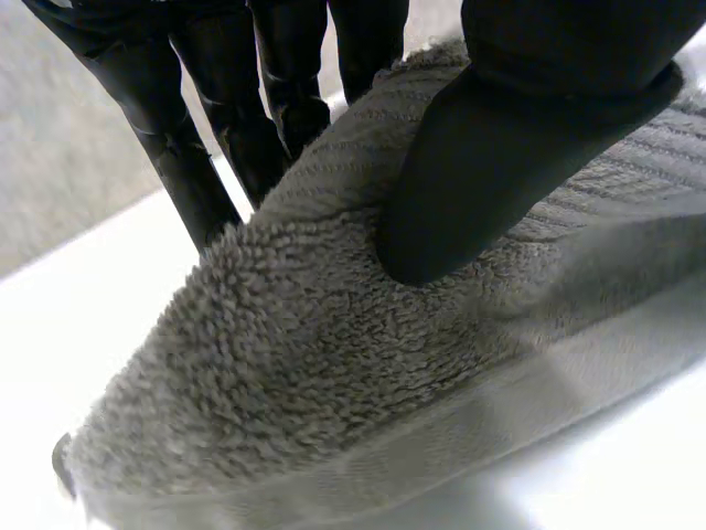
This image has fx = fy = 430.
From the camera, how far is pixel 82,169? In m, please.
I'd estimate 0.621 metres.
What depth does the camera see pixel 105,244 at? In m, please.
Somewhere near 0.592 metres.
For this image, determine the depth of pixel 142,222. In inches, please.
Roughly 23.9 inches from the viewpoint.
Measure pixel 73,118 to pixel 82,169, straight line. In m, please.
Just about 0.070 metres.
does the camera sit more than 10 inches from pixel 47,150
yep
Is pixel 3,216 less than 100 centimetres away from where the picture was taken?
yep
